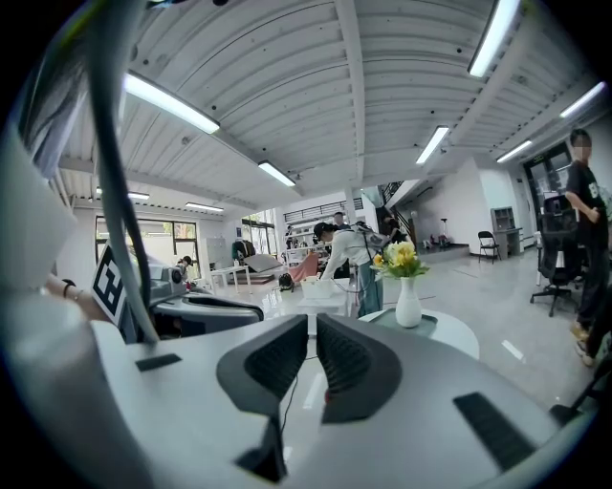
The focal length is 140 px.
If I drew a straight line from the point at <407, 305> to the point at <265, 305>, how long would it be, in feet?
Around 9.3ft

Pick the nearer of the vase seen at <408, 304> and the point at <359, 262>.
The vase seen at <408, 304>

